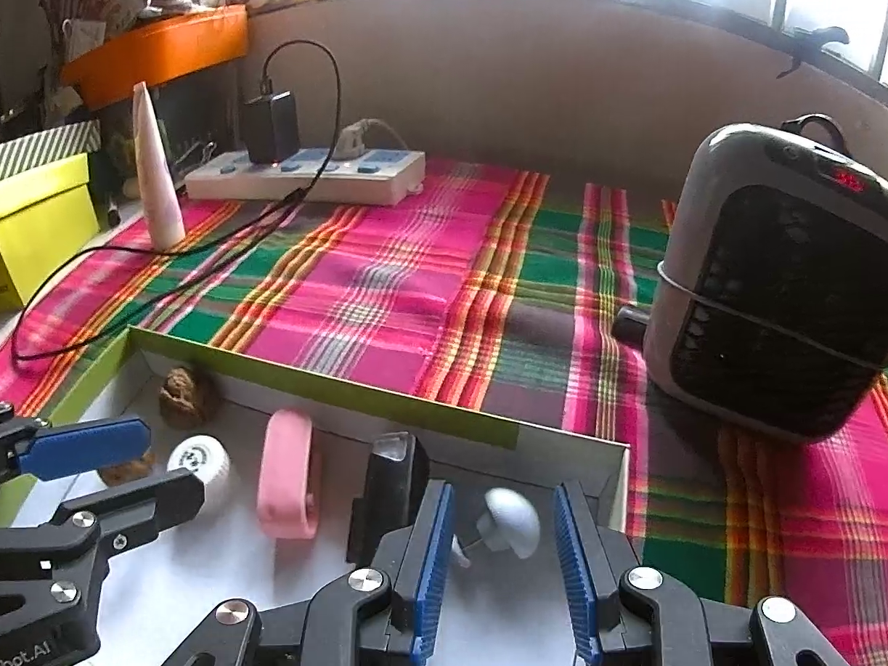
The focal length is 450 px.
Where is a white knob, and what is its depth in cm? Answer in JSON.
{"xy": [508, 522], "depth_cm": 13.5}
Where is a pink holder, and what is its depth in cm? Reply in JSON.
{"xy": [290, 466], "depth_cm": 14.1}
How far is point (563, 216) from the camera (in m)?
0.35
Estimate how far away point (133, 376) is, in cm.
17.8
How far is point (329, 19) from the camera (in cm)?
38.4
